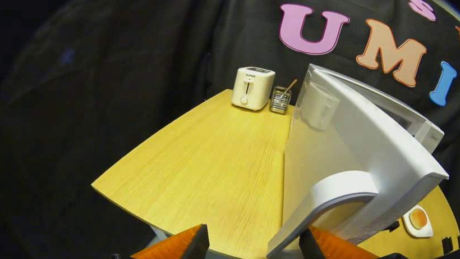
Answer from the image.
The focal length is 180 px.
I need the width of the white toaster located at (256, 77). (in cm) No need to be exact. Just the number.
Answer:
14
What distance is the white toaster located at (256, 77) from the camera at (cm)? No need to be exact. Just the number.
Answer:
57
